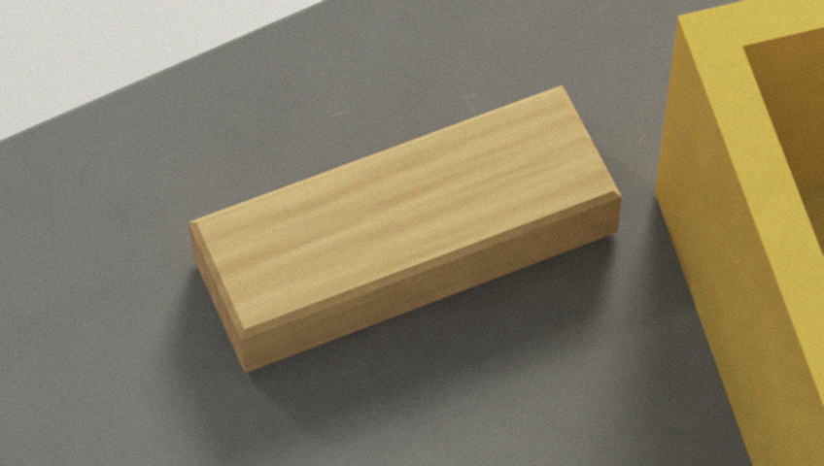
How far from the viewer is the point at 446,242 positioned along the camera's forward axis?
2.209 feet

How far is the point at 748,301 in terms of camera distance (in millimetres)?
634

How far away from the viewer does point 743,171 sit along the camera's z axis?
617 millimetres

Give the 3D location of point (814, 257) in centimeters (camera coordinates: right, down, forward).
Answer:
(8.2, 0.5, 60.7)

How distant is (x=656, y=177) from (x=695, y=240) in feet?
0.120

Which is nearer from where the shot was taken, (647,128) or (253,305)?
(253,305)

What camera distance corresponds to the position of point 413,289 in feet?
2.221

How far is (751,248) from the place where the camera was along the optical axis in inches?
24.40

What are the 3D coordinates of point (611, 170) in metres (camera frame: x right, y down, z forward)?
(0.047, -0.015, 0.705)

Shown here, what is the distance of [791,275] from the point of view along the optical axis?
1.986ft

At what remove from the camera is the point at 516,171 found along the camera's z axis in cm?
68.2

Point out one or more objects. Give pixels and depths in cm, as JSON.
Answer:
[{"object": "block", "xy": [404, 227], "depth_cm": 67.5}]

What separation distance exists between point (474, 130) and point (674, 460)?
0.089m

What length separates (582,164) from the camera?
26.89 inches

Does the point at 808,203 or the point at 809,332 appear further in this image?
the point at 808,203

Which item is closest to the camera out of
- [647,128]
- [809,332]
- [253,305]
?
[809,332]

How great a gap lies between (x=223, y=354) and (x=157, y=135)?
0.200 feet

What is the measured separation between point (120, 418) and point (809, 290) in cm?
16.5
